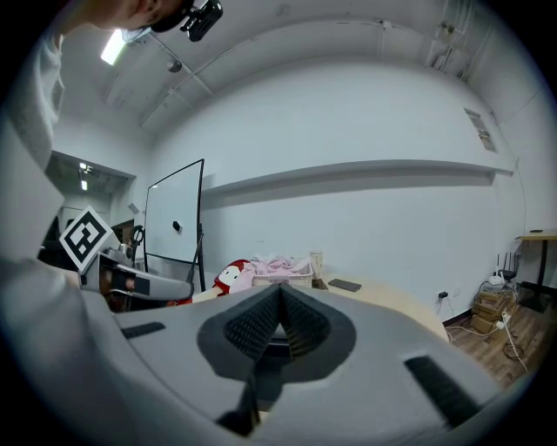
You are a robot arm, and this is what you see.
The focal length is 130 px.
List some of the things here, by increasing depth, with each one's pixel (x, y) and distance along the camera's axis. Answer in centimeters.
- white storage basket: [304, 278], 45.0 cm
- red plush toy: [224, 280], 55.4 cm
- dark gray smartphone: [352, 287], 55.5 cm
- pink cloth: [277, 266], 55.7 cm
- beige cup: [317, 257], 76.7 cm
- whiteboard: [172, 211], 106.9 cm

